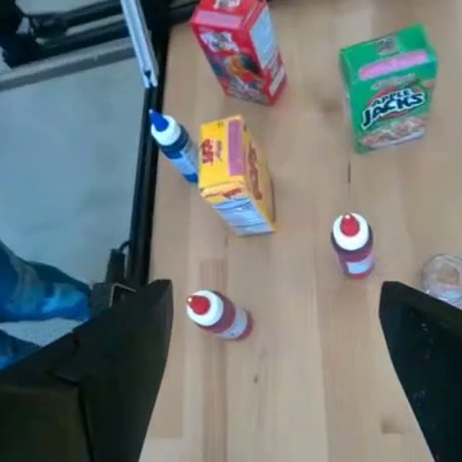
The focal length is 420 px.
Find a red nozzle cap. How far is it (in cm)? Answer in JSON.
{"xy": [199, 302], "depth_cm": 33.8}
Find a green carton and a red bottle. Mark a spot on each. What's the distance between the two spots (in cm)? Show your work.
Green carton: at (390, 63), depth ≈ 34.0 cm
Red bottle: at (350, 226), depth ≈ 32.4 cm
Offset in the image plane ≈ 13.9 cm
Depth offset = 34.0 - 32.4 = 1.6 cm
Total distance = √(offset in the image plane² + depth offset²) = √(13.9² + 1.6²) = 14.0 cm
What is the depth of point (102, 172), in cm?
169.3
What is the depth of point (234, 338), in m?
0.40
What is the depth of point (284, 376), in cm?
39.6
